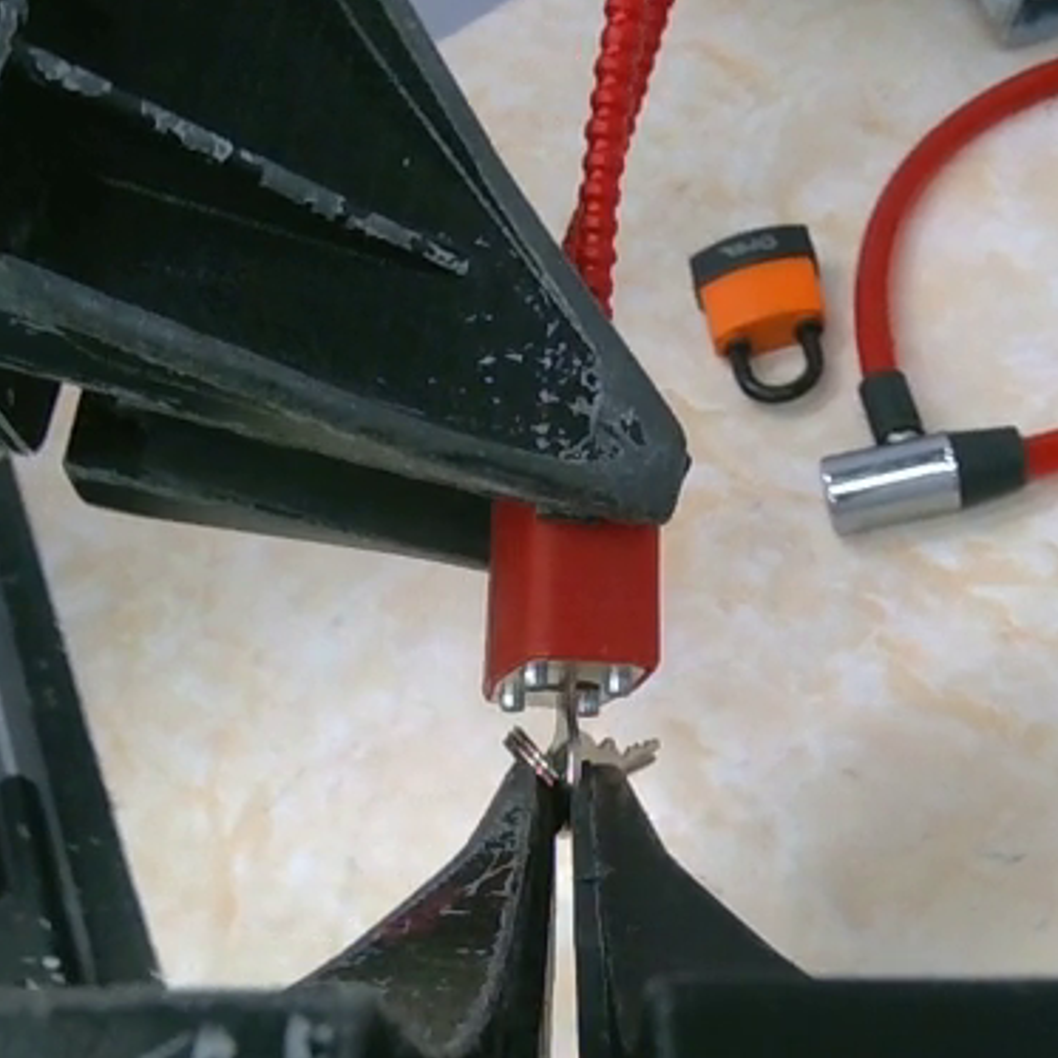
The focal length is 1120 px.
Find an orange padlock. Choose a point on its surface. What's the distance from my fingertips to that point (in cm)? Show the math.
Where the fingertips would meet: at (576, 787), depth ≈ 14.9 cm
Orange padlock: at (758, 287), depth ≈ 39.8 cm
Ahead = object depth - fingertip depth = 39.8 - 14.9 = 24.9 cm
Right of the fingertips ≈ 5.9 cm
Down from the fingertips ≈ -14.5 cm
Straight-line distance = √(ahead² + right² + down²) = √(24.9² + 5.9² + (-14.5)²) = 29.4 cm
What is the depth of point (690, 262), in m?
0.417
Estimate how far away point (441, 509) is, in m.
0.163
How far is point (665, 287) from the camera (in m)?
0.445
